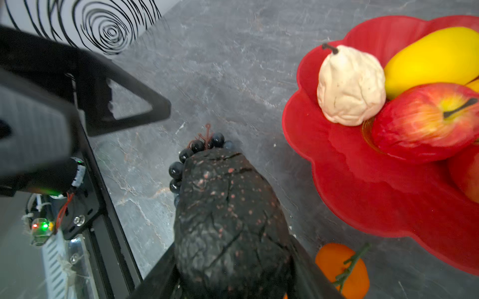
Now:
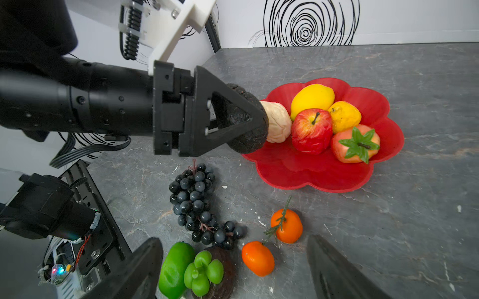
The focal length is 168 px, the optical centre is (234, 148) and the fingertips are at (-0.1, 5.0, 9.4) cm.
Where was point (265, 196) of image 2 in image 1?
[308, 206]
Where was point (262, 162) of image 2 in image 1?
[319, 159]
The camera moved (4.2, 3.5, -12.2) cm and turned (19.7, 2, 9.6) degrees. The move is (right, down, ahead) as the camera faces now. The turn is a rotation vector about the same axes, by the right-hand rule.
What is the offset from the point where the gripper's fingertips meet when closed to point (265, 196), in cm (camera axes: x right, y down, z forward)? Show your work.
In image 1: (308, 206)
Lens distortion: small
Corrected for the turn = (308, 206) rotated by (-19.7, -2, -9.6) degrees = (330, 264)
Disparity in y = 264 - 196 = 68 px
Pixels from centre = 264 - 148 = 116 px
Depth = (focal length * move down - pixels from centre * move ahead) / disparity = (168 * 3.5 - 116 * (-12.2)) / 68 = (588 - (-1415.2)) / 68 = 2003.2 / 68 = 29.5 cm
Right of the camera: about 5.5 cm
Down from the camera: about 8.0 cm
Offset = (right, down, depth) - fingertips = (5.5, 8.0, 29.5) - (-0.1, 5.0, 9.4) = (5.6, 3.0, 20.1) cm
Would the fingertips close on that exact spot? no
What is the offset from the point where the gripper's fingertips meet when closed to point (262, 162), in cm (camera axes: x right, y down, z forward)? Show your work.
In image 1: (319, 159)
Lens distortion: small
Corrected for the turn = (319, 159) rotated by (-19.7, -2, -9.6) degrees = (323, 204)
Disparity in x = 323 - 262 = 61 px
Pixels from centre = 323 - 234 = 89 px
Depth = (focal length * move right - pixels from centre * move ahead) / disparity = (168 * 4.2 - 89 * (-12.2)) / 61 = (705.6 - (-1085.8)) / 61 = 1791.4 / 61 = 29.4 cm
Right of the camera: about 4.9 cm
Down from the camera: about 2.3 cm
Offset = (right, down, depth) - fingertips = (4.9, 2.3, 29.4) - (-0.1, 5.0, 9.4) = (5.0, -2.7, 20.0) cm
Would the fingertips close on that exact spot? no
